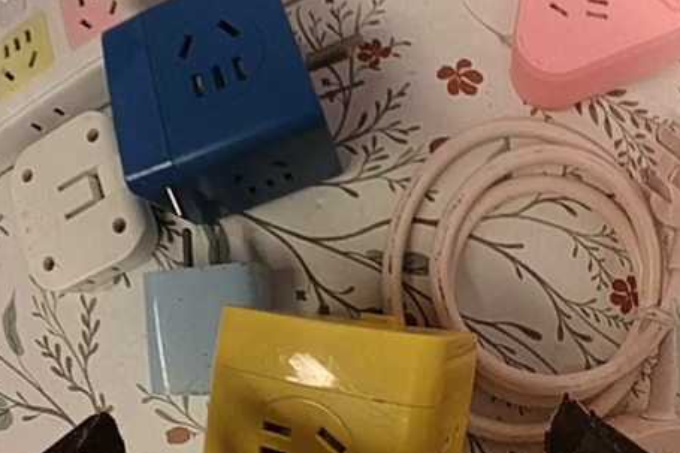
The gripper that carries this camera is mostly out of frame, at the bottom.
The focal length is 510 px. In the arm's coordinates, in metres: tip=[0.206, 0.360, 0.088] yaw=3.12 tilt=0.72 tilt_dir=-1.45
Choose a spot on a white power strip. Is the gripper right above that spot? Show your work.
White power strip: at (20, 69)
Going straight down, the gripper lands at: (341, 435)
Gap right in the image ≈ -0.137 m
Gap up in the image ≈ 0.124 m
Image right, in the arm's axes = (cos(yaw), sin(yaw)) = (cos(3.12), sin(3.12)) = (-1.000, 0.022)
Image up, in the arm's axes = (-sin(yaw), cos(yaw)) = (-0.022, -1.000)
Move = gap right · image right + gap up · image up = -0.137 · (-1.000, 0.022) + 0.124 · (-0.022, -1.000) = (0.134, -0.127) m
New position = tip + move = (0.206, 0.360) + (0.134, -0.127) = (0.340, 0.233) m
Distance to move = √(0.134² + (-0.127)²) = 0.185 m
Lined up (within 0.02 m)? 0.185 ≥ 0.02, so no
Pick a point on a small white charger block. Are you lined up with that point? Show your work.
Small white charger block: at (90, 232)
Going straight down, the gripper lands at: (341, 435)
Gap right in the image ≈ -0.099 m
Gap up in the image ≈ 0.058 m
Image right, in the arm's axes = (cos(yaw), sin(yaw)) = (cos(3.12), sin(3.12)) = (-1.000, 0.022)
Image up, in the arm's axes = (-sin(yaw), cos(yaw)) = (-0.022, -1.000)
Move = gap right · image right + gap up · image up = -0.099 · (-1.000, 0.022) + 0.058 · (-0.022, -1.000) = (0.098, -0.060) m
New position = tip + move = (0.206, 0.360) + (0.098, -0.060) = (0.304, 0.300) m
Distance to move = √(0.098² + (-0.060)²) = 0.115 m
Lined up (within 0.02 m)? 0.115 ≥ 0.02, so no
